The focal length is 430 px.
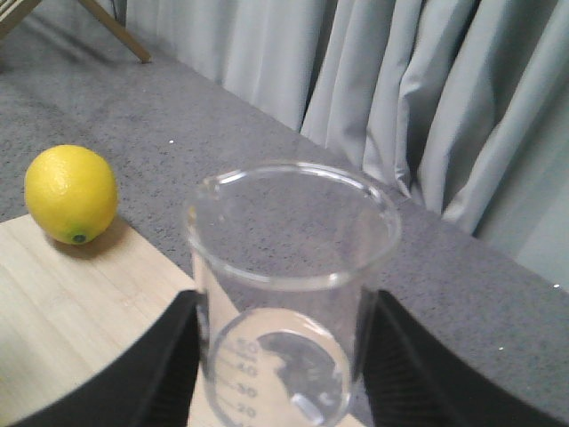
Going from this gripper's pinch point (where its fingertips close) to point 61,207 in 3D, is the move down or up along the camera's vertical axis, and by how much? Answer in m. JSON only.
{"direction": "up", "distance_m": 0.029}

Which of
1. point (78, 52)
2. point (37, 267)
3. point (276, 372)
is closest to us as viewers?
point (276, 372)

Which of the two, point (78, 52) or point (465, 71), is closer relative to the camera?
point (465, 71)

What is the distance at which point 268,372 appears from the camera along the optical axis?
109 mm

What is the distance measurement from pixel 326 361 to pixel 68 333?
0.232 metres

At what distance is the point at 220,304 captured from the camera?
10.0 centimetres

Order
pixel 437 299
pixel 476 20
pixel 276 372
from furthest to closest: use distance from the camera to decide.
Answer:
pixel 476 20, pixel 437 299, pixel 276 372

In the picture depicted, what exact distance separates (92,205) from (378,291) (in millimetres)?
267

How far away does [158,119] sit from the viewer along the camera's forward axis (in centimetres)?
60.2

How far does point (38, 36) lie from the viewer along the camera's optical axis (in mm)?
767

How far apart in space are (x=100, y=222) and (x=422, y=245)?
13.05 inches

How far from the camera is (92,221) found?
327 mm

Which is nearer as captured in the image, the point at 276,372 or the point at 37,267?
the point at 276,372

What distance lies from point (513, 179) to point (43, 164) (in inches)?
18.44

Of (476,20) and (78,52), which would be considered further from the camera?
(78,52)

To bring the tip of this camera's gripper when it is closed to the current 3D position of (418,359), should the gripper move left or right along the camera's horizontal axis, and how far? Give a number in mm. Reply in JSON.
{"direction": "right", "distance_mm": 24}

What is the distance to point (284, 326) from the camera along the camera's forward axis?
10.2cm

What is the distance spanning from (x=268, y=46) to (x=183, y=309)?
621 mm

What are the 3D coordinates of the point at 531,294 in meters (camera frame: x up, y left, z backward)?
(-0.093, -0.252, -0.454)

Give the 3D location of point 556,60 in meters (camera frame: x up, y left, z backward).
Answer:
(0.134, -0.253, -0.412)

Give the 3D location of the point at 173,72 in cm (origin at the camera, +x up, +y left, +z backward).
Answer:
(22.9, 19.8, -76.3)

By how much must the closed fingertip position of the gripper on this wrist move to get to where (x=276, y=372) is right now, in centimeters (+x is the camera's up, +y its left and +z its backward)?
(-1.0, 0.3, 0.8)

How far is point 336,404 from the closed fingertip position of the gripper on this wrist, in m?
0.026

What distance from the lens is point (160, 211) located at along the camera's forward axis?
43.4 cm

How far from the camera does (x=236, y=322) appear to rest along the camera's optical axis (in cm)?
10.1

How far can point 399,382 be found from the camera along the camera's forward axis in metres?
0.088

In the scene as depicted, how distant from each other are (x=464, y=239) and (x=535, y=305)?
0.103 metres
